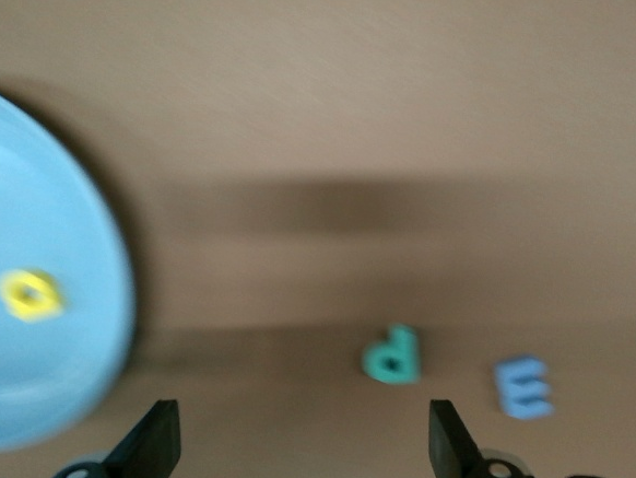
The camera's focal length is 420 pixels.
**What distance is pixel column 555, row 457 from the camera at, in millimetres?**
252 millimetres

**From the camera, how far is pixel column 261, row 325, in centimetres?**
23.8 centimetres

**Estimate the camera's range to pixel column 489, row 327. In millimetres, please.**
234 millimetres

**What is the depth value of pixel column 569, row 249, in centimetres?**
22.3 centimetres

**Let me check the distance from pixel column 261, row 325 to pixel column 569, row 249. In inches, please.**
6.8 inches

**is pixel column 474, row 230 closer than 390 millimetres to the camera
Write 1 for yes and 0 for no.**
1

